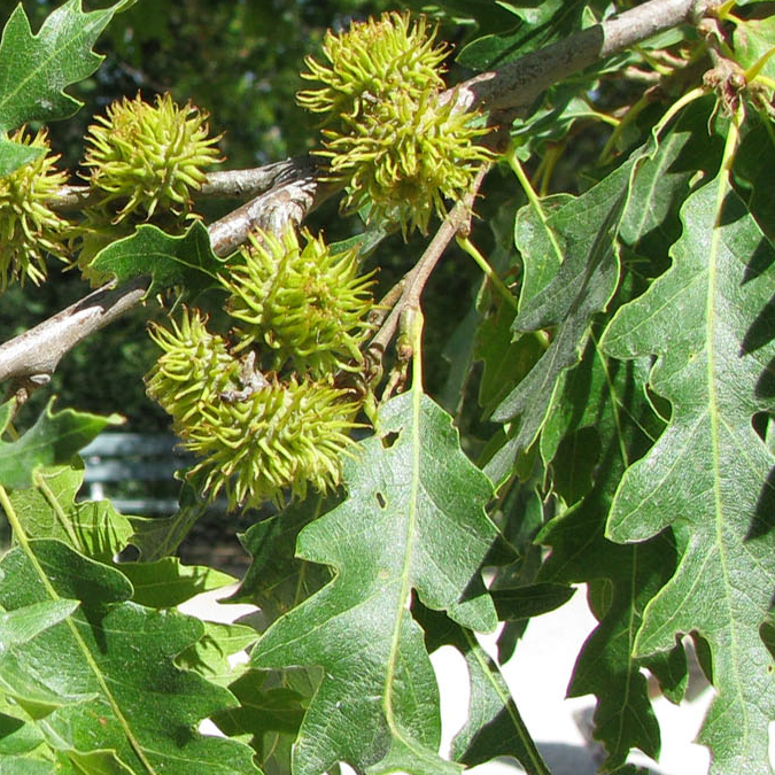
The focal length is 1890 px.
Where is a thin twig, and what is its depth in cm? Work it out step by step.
Pixel: (208, 188)
Opposite edges: (51, 201), (289, 168)
Apparent size = √((289 - 51)² + (201 - 168)²) = 240 px
True size ≈ 4.5 cm
Depth = focal length · true size / apparent size = 1890 · 4.5 / 240 = 35.4 cm
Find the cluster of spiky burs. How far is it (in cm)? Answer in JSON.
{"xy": [117, 181], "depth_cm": 34.5}
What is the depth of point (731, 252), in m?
0.35
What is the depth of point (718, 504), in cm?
33.4
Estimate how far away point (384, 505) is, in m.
0.34
